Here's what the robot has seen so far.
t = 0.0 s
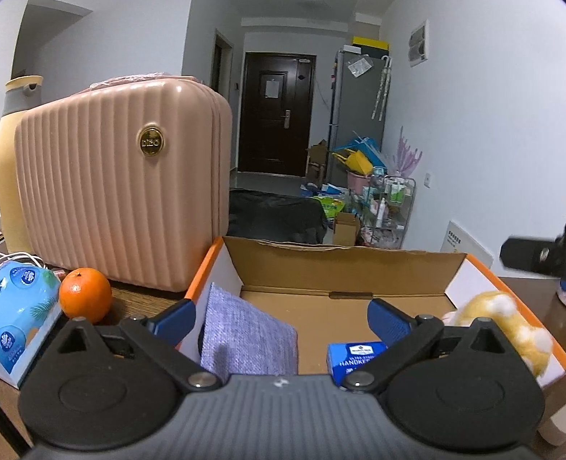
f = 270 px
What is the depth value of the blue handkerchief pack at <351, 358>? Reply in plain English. 7.7 inches from the camera.
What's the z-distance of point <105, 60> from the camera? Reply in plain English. Looks like 75.6 inches.
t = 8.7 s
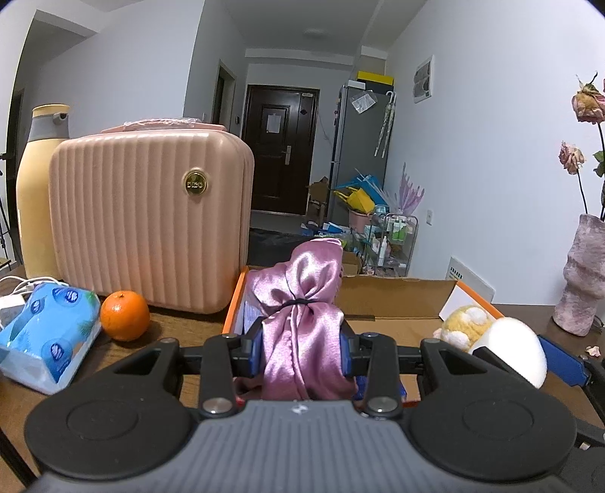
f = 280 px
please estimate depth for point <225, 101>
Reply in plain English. Point <225, 101> sits about 134.1 inches away.
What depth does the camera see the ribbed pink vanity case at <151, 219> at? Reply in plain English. Looks like 11.6 inches.
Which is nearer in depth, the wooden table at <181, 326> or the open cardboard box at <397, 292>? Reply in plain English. Going with the wooden table.
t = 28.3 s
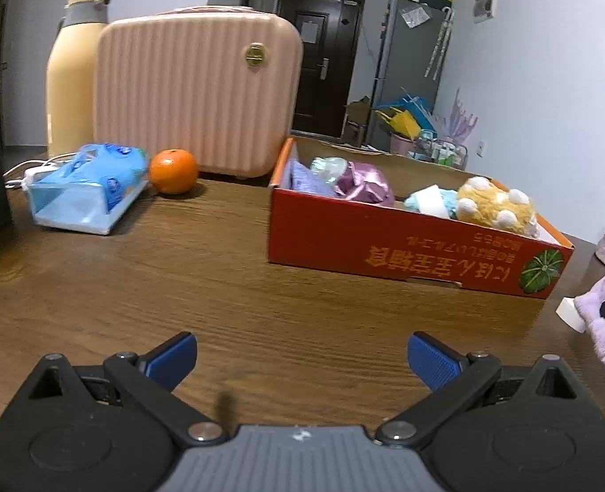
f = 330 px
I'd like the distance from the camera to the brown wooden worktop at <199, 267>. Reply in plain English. I'd estimate 10.5 inches.
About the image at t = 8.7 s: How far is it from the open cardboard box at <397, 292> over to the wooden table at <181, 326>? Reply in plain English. roughly 11.6 inches
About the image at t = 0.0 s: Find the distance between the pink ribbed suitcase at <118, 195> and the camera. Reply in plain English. Looks like 9.1 inches.
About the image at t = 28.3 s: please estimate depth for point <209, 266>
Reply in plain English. 10.7 inches.
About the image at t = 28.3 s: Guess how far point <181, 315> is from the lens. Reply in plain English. Point <181, 315> sits about 8.5 inches away.
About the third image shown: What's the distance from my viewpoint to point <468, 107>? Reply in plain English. Approximately 72.2 inches.
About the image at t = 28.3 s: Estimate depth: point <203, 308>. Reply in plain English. Maybe 8.9 inches.
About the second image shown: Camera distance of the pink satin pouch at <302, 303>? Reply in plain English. 5.5 inches from the camera.
